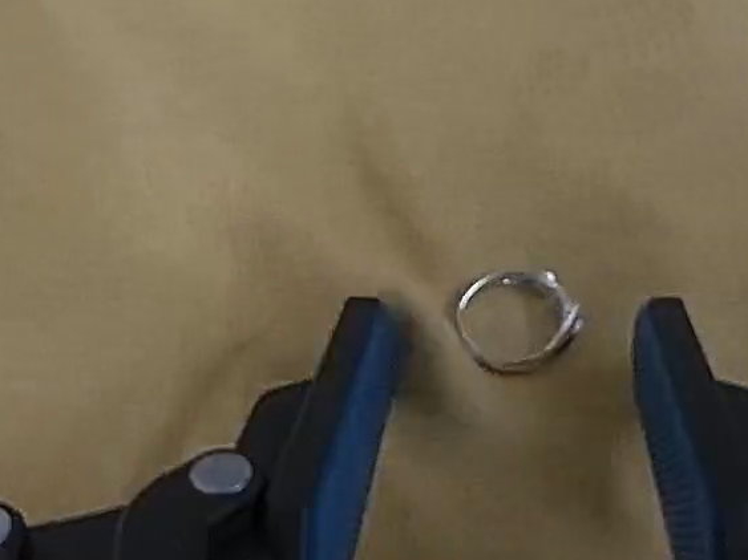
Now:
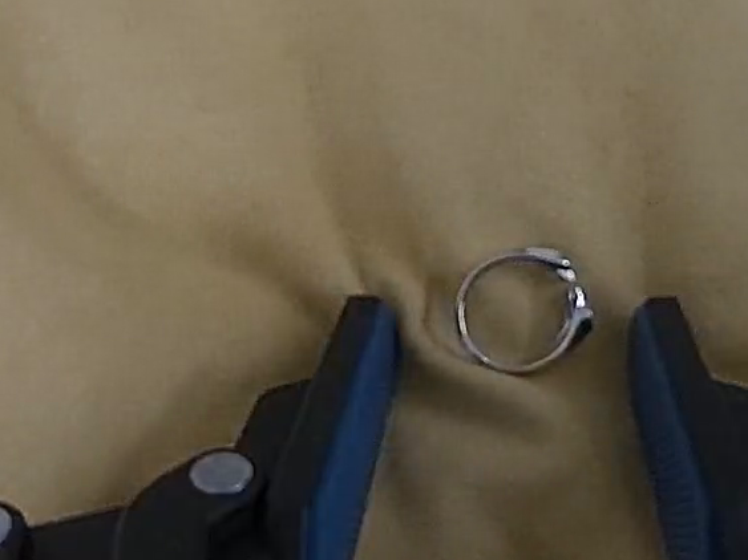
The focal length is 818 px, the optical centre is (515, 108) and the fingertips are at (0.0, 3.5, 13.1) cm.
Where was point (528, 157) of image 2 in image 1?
[528, 184]
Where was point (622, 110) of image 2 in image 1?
[616, 144]
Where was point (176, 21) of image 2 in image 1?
[211, 61]
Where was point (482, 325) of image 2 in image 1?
[480, 332]
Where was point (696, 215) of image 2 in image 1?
[679, 241]
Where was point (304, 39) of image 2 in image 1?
[327, 76]
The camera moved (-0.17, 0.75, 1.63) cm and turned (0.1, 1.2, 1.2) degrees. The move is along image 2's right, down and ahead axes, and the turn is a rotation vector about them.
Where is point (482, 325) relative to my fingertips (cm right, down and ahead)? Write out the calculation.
Match in image 1: (480, 332)
Lens distortion: too large to triangulate
Depth by eye ≈ 10.6 cm
Right of the camera = (x − centre x) × depth ÷ focal length = (482 − 515) × 10.6 ÷ 818 = -0.4 cm
Down from the camera = (y − centre y) × depth ÷ focal length = (325 − 108) × 10.6 ÷ 818 = 2.8 cm
Offset = (right, down, depth) − fingertips = (-0.4, 2.8, 10.6) − (0.0, 3.5, 13.1) = (-0.4, -0.7, -2.5) cm
Between the fingers? maybe
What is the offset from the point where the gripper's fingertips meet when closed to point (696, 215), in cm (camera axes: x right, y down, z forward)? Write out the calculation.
Match in image 1: (679, 241)
Lens distortion: small
With the camera's turn undone = (679, 241) rotated by (-0.1, -1.2, -1.2) degrees = (664, 239)
Disparity in x = 664 − 696 = -32 px
Pixels from centre = 664 − 515 = 149 px
Depth = (focal length × move right − pixels from centre × move ahead) ÷ disparity = (818 × (-0.17) − 149 × 1.63) ÷ (-32) = (-139.06 − 242.87) ÷ (-32) = -381.93 ÷ (-32) = 11.9 cm
Right of the camera = (x − centre x) × depth ÷ focal length = (696 − 515) × 11.9 ÷ 818 = 2.6 cm
Down from the camera = (y − centre y) × depth ÷ focal length = (215 − 108) × 11.9 ÷ 818 = 1.6 cm
Offset = (right, down, depth) − fingertips = (2.6, 1.6, 11.9) − (0.0, 3.5, 13.1) = (2.6, -1.9, -1.2) cm
Between the fingers? no
